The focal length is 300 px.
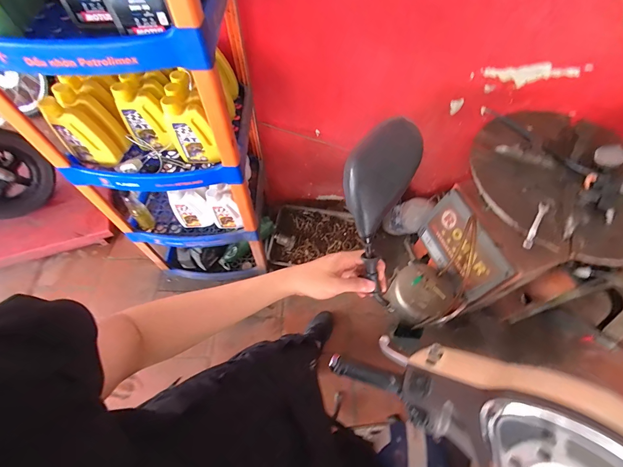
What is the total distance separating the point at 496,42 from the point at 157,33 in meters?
0.990

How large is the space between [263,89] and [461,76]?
27.68 inches

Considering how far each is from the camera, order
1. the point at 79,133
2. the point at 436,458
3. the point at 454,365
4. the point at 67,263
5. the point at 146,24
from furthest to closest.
1. the point at 67,263
2. the point at 79,133
3. the point at 436,458
4. the point at 146,24
5. the point at 454,365

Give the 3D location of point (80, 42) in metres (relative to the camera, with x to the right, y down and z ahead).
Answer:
(-0.422, -0.349, 0.547)

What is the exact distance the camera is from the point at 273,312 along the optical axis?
1379 millimetres

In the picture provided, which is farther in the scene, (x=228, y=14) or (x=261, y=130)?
(x=261, y=130)

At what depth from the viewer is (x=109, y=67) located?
1.853 ft

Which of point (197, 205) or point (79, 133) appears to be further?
point (197, 205)

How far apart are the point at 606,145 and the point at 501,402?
0.847 metres

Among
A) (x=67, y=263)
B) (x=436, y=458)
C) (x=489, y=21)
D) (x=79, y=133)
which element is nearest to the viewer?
(x=436, y=458)

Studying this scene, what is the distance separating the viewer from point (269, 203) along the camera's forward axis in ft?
5.097

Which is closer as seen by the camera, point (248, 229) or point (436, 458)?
point (436, 458)

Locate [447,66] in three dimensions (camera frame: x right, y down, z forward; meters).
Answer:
(0.477, -0.584, 1.048)

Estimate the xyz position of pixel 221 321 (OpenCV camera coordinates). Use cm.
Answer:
(-12.9, 12.7, 42.9)

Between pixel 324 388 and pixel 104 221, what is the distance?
125.0 centimetres

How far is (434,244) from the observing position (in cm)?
117.9

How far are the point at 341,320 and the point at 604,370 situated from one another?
3.873ft

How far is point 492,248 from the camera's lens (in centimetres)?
95.4

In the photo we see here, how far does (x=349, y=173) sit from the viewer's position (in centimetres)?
38.0

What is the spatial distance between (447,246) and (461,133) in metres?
0.481

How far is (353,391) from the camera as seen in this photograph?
1.220 metres

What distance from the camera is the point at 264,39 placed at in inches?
35.45

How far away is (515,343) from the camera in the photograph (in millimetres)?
1250
